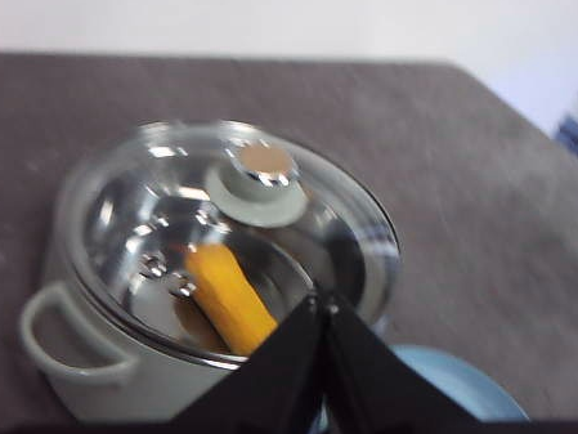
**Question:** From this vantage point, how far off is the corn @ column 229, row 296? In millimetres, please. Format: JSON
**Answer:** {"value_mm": 439}

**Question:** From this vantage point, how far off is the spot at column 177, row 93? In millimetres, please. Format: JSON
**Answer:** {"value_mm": 786}

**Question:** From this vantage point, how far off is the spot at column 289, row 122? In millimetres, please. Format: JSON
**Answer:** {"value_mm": 812}

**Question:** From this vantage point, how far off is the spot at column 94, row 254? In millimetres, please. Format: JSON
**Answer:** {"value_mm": 406}

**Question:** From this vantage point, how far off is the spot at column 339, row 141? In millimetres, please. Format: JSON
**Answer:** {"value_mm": 816}

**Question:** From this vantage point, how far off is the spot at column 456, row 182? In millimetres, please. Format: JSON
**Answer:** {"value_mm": 826}

